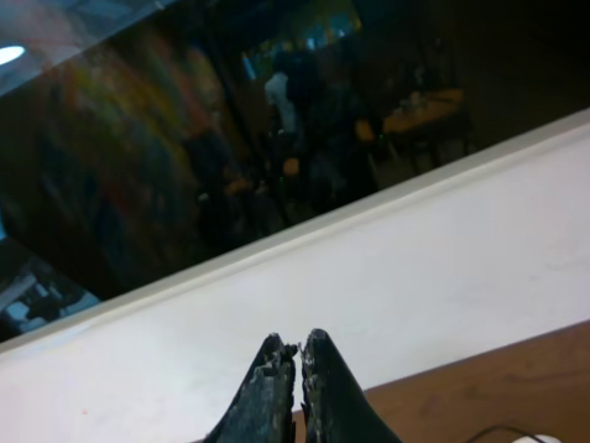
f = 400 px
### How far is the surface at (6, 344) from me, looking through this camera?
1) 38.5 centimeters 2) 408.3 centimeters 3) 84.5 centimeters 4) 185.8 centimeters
3) 84.5 centimeters

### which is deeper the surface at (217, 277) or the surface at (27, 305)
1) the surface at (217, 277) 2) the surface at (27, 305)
2) the surface at (27, 305)

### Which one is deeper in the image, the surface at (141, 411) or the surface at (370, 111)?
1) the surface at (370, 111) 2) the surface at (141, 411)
2) the surface at (141, 411)

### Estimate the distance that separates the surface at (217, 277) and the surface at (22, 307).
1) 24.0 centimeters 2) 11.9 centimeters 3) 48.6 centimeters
3) 48.6 centimeters

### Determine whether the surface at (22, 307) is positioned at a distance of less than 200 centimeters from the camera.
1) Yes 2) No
1) Yes

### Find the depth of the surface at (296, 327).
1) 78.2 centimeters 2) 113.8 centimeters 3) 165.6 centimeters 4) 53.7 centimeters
1) 78.2 centimeters

